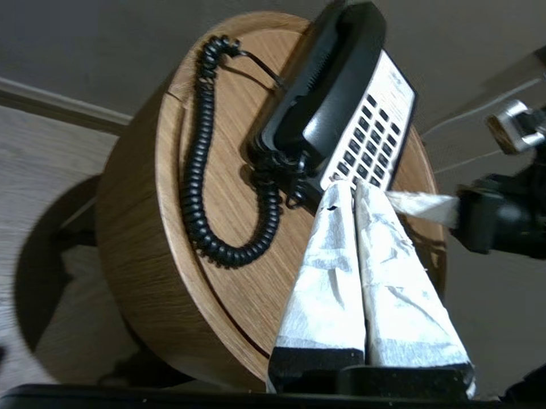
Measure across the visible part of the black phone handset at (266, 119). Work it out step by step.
True size: about 12.3 cm
Opposite edges: (195, 84), (330, 151)
Size in pixels = sqrt((330 - 195)^2 + (151 - 84)^2) = 151 px
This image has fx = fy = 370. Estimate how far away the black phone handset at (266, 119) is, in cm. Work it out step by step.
Distance = focal length * true size / size in pixels = 370 * 12.3 / 151 = 30.1 cm
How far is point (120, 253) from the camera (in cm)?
31.3
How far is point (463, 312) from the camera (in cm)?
103.9
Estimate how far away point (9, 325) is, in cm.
63.0
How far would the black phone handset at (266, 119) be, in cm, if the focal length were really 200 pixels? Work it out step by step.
Distance = focal length * true size / size in pixels = 200 * 12.3 / 151 = 16.3 cm
